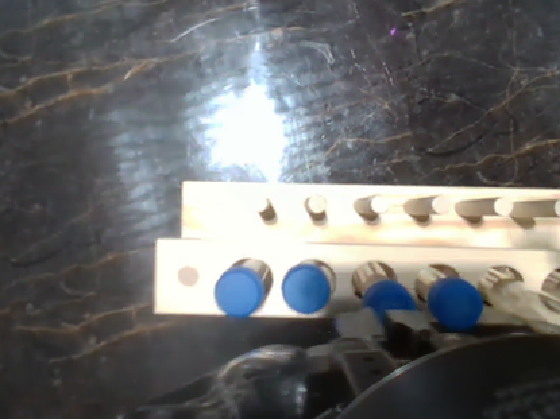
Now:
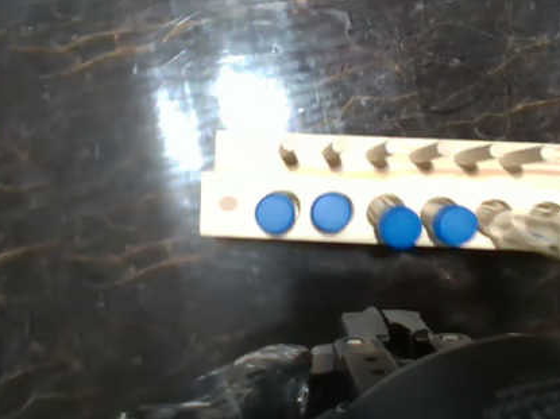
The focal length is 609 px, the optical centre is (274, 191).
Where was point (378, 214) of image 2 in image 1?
[365, 284]
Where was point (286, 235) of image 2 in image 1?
[256, 314]
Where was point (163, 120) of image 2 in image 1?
[124, 170]
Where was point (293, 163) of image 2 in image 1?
[270, 217]
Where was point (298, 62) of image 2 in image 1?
[275, 101]
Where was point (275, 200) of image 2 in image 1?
[238, 275]
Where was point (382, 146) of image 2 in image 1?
[369, 201]
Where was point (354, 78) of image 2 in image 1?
[338, 118]
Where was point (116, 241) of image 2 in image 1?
[73, 308]
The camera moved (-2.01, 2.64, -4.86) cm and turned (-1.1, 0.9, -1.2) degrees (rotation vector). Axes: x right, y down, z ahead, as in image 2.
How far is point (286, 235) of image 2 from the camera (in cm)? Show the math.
Same point in image 1: (256, 314)
Lens distortion: small
Without the rotation = (256, 314) rotated by (1.1, -0.9, 1.2) degrees = (244, 301)
Disparity in y = 301 − 235 = 66 px
Pixels from centre = 301 − 191 = 110 px
Depth = (focal length × move down − pixels from centre × move ahead) / disparity = (609 × 2.64 − 110 × (-4.86)) / 66 = (1607.76 − (-534.6)) / 66 = 2142.36 / 66 = 32.5 cm
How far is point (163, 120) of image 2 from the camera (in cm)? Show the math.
Same point in image 1: (124, 170)
Lens distortion: small
Without the rotation = (124, 170) rotated by (1.1, -0.9, 1.2) degrees = (114, 155)
Disparity in x = 114 − 163 = -49 px
Pixels from centre = 114 − 274 = -160 px
Depth = (focal length × move right − pixels from centre × move ahead) / disparity = (609 × (-2.01) − (-160) × (-4.86)) / (-49) = (-1224.09 − 777.6) / (-49) = -2001.69 / (-49) = 40.9 cm
